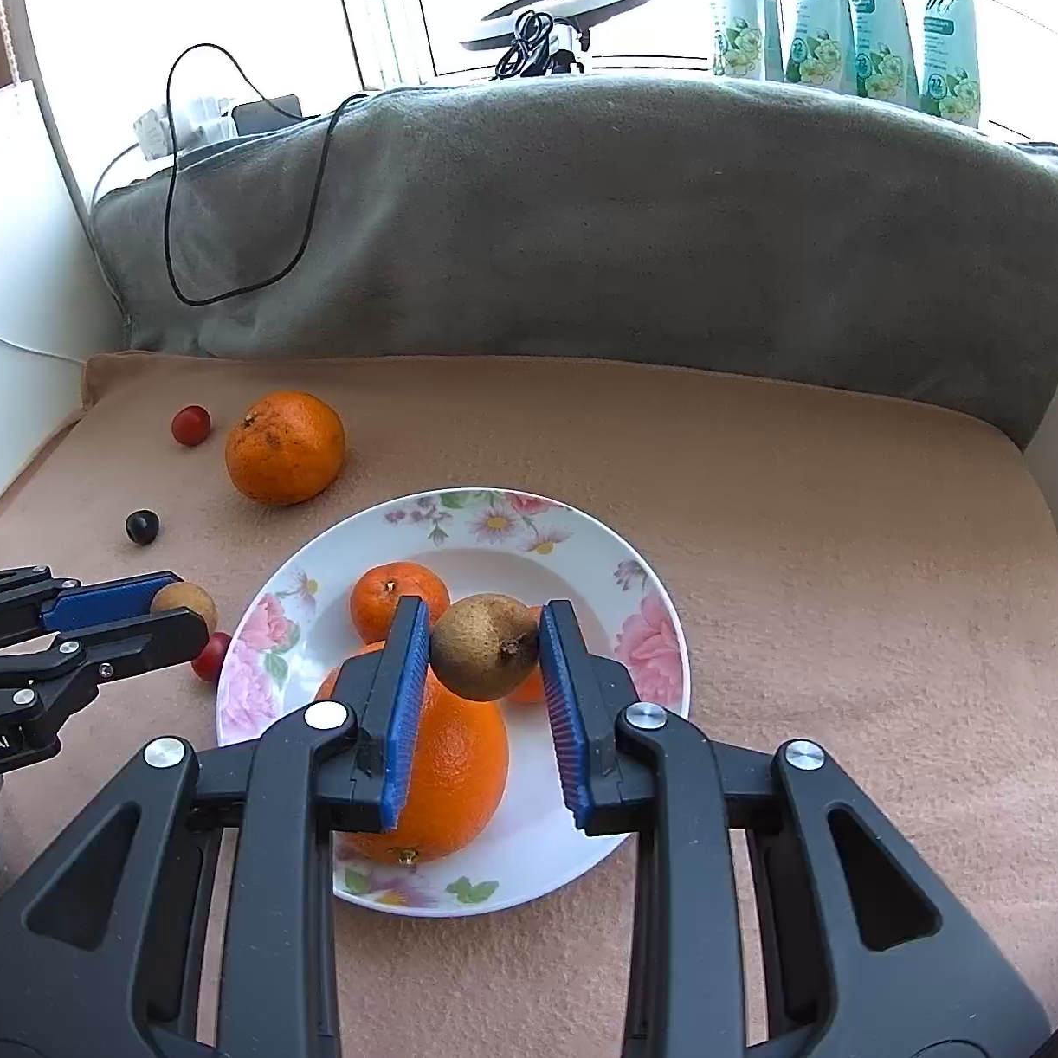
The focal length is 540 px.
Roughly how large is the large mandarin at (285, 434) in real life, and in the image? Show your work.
Actual size ≈ 6.5 cm
Opposite edges: (285, 392), (285, 506)
Apparent size = 506 - 392 = 114 px
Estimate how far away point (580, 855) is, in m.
0.126
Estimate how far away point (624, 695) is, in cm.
8.6
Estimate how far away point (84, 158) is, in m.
0.376
